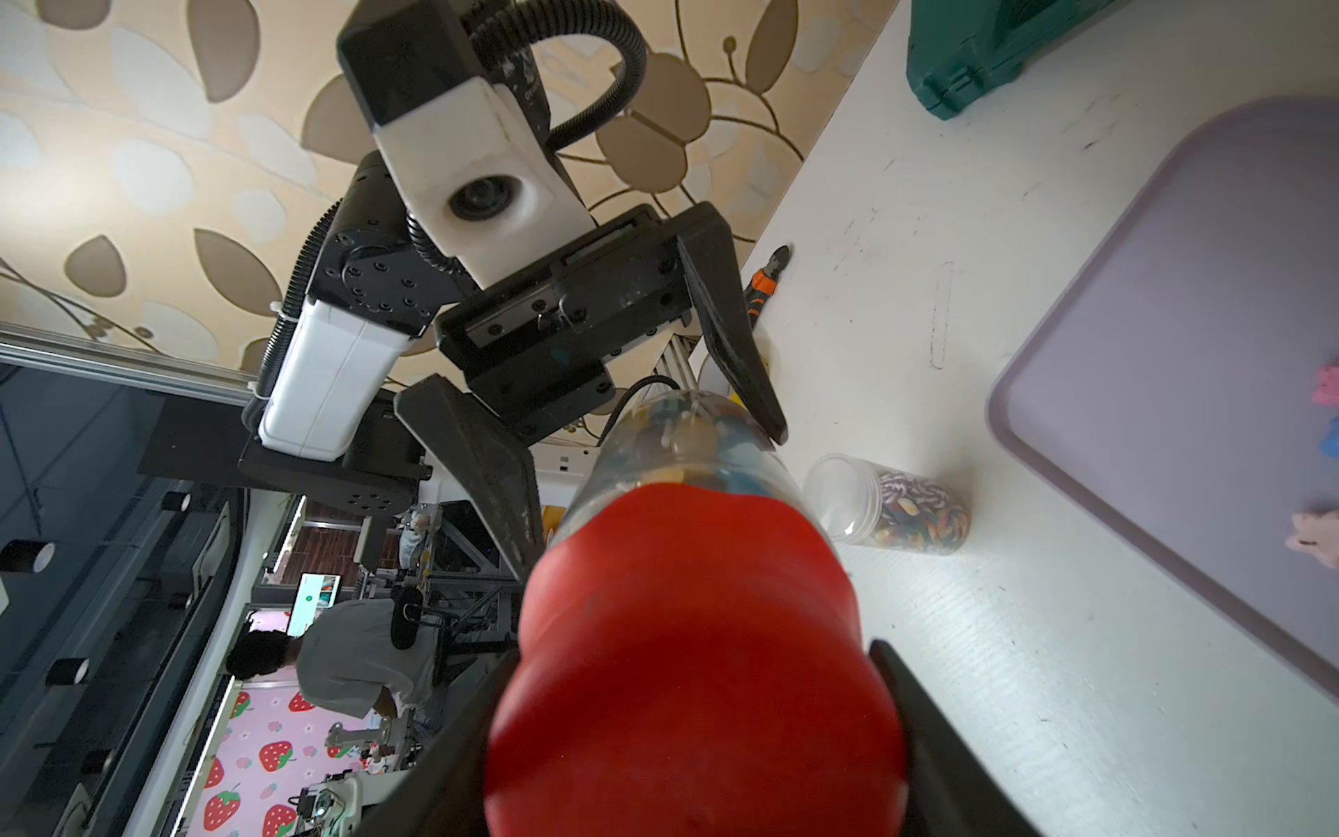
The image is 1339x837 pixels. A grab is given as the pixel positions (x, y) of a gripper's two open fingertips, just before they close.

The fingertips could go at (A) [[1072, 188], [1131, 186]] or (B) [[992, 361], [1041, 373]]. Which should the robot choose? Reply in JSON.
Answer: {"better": "B", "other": "misses"}

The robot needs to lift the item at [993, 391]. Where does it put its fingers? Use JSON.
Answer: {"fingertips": [[969, 381], [1035, 397]]}

